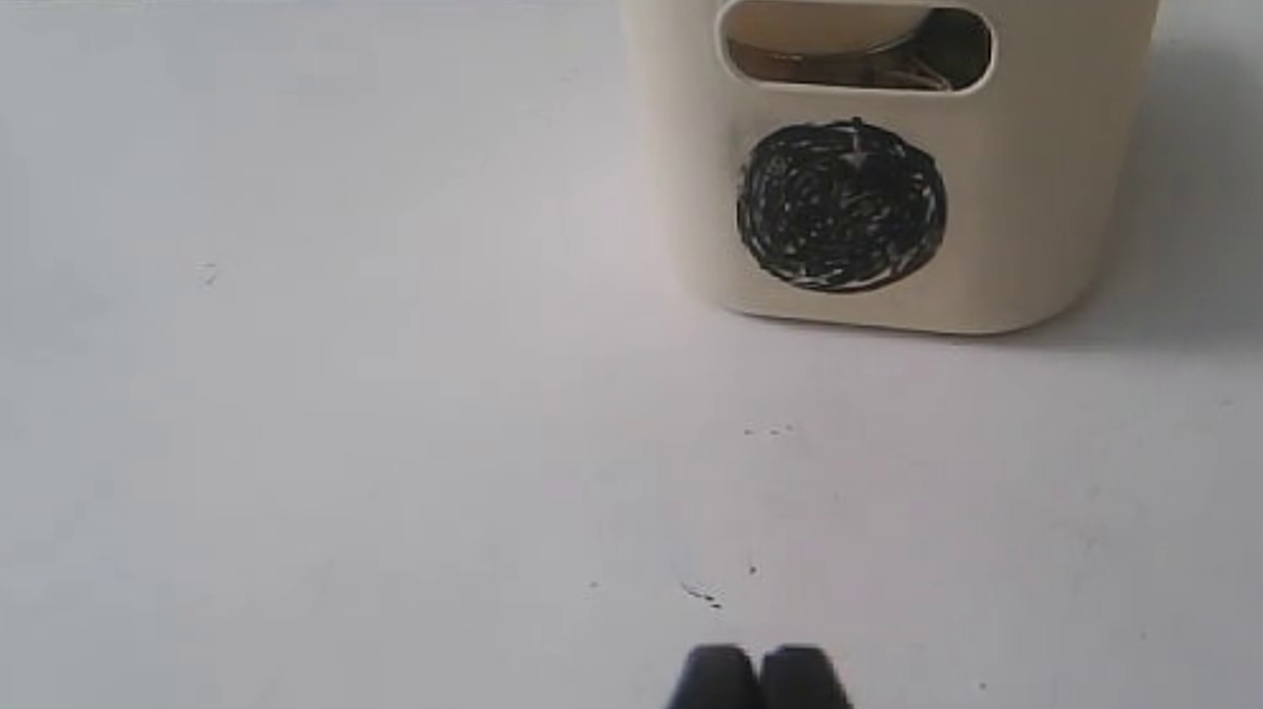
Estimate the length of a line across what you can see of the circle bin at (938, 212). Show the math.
True span ≈ 15.1 cm
Edge pixels: (636, 91), (1137, 91)
Span in pixels = 1137 - 636 = 501 px
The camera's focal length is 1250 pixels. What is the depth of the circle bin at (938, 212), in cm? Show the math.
Distance = focal length × true span / span in pixels = 1250 × 15.1 / 501 = 37.7 cm
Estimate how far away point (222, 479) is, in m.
0.38
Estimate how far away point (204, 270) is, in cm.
47.8
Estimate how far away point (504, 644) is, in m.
0.32
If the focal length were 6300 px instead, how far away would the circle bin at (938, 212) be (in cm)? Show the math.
Distance = focal length × true span / span in pixels = 6300 × 15.1 / 501 = 189.9 cm
